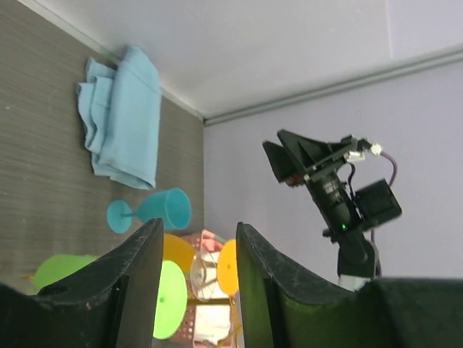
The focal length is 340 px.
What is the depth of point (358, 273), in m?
0.550
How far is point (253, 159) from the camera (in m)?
1.088
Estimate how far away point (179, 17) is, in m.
0.721
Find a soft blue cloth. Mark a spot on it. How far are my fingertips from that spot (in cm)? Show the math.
Where the fingertips would meet: at (198, 226), depth ~ 14.9 cm
Soft blue cloth: at (120, 101), depth ~ 73.1 cm
Forward = object depth - fingertip depth = 73.1 - 14.9 = 58.2 cm
Right of the fingertips ~ -17.8 cm
Down from the fingertips ~ -20.6 cm
Distance = sqrt(forward**2 + right**2 + down**2) = sqrt(58.2**2 + (-17.8)**2 + (-20.6)**2) = 64.3 cm
